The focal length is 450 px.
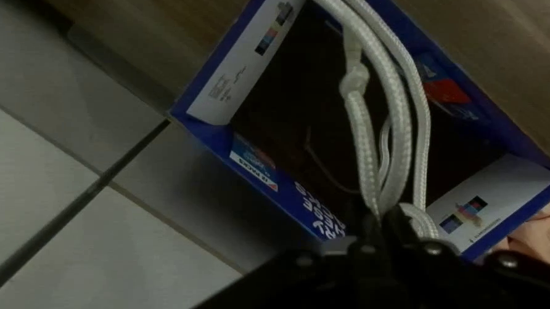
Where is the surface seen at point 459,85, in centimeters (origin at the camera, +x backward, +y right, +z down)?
(-31.5, 13.0, -4.8)

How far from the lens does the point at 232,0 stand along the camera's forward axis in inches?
19.81

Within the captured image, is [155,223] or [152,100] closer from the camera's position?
[155,223]

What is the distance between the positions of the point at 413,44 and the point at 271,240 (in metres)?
0.20

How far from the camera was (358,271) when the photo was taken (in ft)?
0.37

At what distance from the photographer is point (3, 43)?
36.5 centimetres

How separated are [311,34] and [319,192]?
0.609ft

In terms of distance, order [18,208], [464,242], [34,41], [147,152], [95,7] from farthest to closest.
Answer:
[95,7] > [34,41] > [147,152] > [464,242] > [18,208]

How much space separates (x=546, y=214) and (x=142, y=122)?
0.46 meters

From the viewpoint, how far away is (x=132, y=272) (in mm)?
235

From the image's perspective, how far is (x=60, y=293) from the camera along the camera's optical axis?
0.19m

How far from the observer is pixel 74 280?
0.668 feet

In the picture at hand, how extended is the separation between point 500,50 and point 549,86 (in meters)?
0.08

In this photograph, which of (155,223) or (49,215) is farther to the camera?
(155,223)

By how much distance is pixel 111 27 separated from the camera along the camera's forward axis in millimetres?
498

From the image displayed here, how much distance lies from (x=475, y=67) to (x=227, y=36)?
379mm

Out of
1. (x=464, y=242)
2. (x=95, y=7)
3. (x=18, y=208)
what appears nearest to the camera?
(x=18, y=208)

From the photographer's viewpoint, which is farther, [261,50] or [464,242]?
[464,242]

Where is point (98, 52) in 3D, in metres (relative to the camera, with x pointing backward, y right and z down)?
(-0.495, -0.188, -0.109)

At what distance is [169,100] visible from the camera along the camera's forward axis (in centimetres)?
52.0

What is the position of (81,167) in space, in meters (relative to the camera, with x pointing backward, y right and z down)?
(-0.285, -0.120, 0.008)

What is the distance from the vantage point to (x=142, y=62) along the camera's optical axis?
0.51m

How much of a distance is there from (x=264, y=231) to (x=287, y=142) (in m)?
0.16
